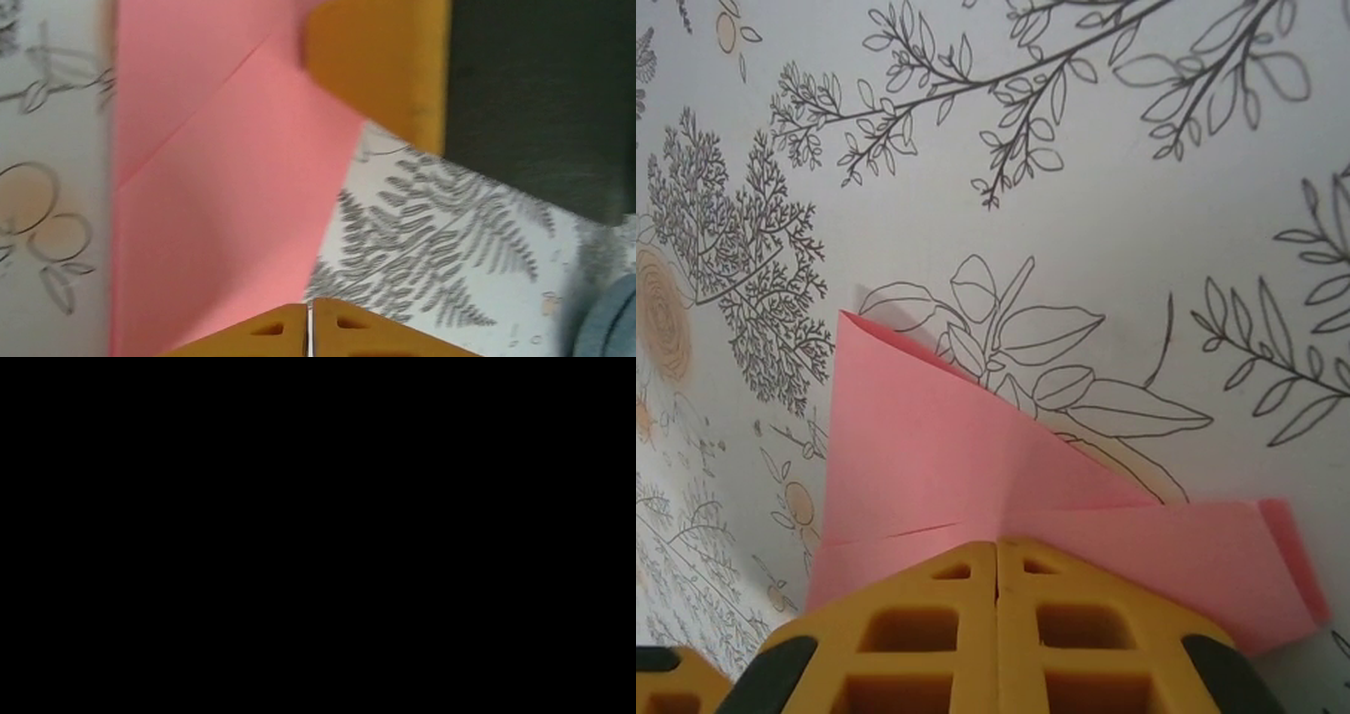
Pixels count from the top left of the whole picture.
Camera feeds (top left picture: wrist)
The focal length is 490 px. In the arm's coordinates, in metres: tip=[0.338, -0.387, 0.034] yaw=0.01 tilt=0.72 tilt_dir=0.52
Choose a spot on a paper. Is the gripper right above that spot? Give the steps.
Paper: pixel (219, 129)
Spot straight below the gripper: (249, 286)
Offset right in the picture ~ -0.007 m
Offset up in the picture ~ 0.036 m
Picture right, in the arm's axes = (cos(yaw), sin(yaw)) = (cos(0.01), sin(0.01)) = (1.000, 0.010)
Picture up, in the arm's axes = (-sin(yaw), cos(yaw)) = (-0.010, 1.000)
Move = offset right * picture right + offset up * picture up = -0.007 * (1.000, 0.010) + 0.036 * (-0.010, 1.000) = (-0.007, 0.036) m
New position = tip + move = (0.338, -0.387) + (-0.007, 0.036) = (0.331, -0.351) m
Distance to move = sqrt((-0.007)**2 + 0.036**2) = 0.037 m
Lined up (within 0.02 m)? 0.037 >= 0.02, so no
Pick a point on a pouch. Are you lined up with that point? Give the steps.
Pouch: pixel (635, 353)
Spot straight below the gripper: (249, 286)
Offset right in the picture ~ 0.155 m
Offset up in the picture ~ -0.062 m
Picture right, in the arm's axes = (cos(yaw), sin(yaw)) = (cos(0.01), sin(0.01)) = (1.000, 0.010)
Picture up, in the arm's axes = (-sin(yaw), cos(yaw)) = (-0.010, 1.000)
Move = offset right * picture right + offset up * picture up = 0.155 * (1.000, 0.010) + (-0.062) * (-0.010, 1.000) = (0.156, -0.060) m
New position = tip + move = (0.338, -0.387) + (0.156, -0.060) = (0.494, -0.447) m
Distance to move = sqrt(0.156**2 + (-0.060)**2) = 0.167 m
Lined up (within 0.02 m)? 0.167 >= 0.02, so no
